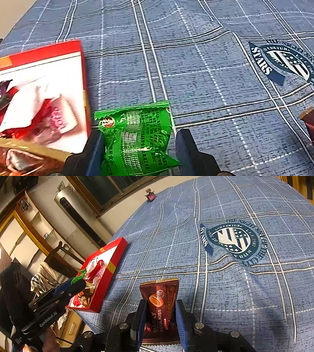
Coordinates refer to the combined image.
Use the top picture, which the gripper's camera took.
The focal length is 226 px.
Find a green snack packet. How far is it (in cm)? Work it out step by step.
Position in the image: (136, 129)
Edges: (105, 149), (169, 140)
Size in the image = √((169 - 105)² + (149 - 140)²) = 65 px
Actual size ≈ 3.2 cm
Distance = focal length × actual size / size in the image = 226 × 3.2 / 65 = 11.1 cm
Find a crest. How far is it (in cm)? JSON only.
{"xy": [289, 64], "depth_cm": 30.8}
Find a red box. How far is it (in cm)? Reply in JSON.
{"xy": [74, 53], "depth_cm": 33.6}
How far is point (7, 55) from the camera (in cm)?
37.2
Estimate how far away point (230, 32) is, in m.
0.36
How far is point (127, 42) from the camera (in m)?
0.38
